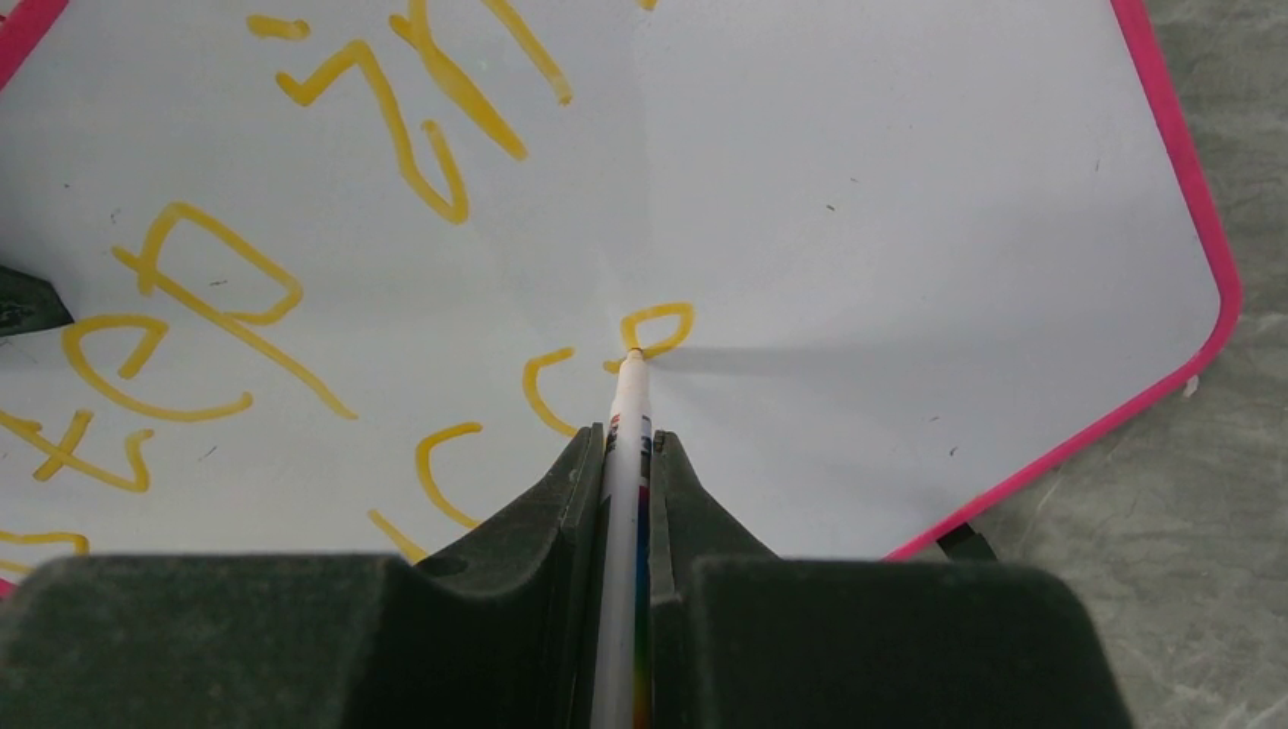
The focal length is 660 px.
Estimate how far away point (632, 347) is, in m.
0.187
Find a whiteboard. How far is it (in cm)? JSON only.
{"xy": [347, 236], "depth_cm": 16.4}
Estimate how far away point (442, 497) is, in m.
0.207
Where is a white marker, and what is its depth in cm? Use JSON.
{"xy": [628, 426], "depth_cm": 13.8}
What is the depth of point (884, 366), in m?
0.198
